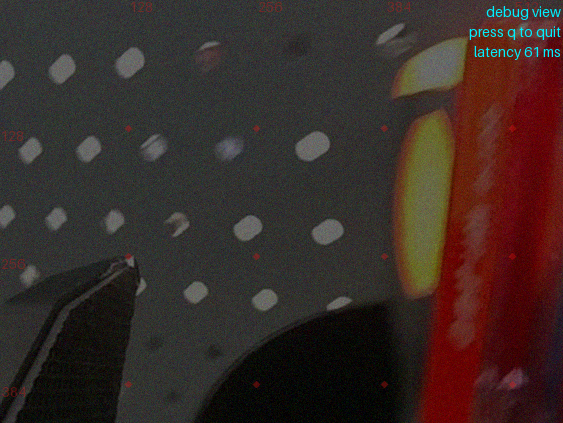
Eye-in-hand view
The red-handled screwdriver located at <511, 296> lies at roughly three inches from the camera.
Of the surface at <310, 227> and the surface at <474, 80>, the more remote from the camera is the surface at <310, 227>.
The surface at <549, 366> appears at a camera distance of three inches.
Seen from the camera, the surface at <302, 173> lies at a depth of six inches.
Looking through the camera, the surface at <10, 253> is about eight inches away.
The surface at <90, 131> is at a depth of seven inches.
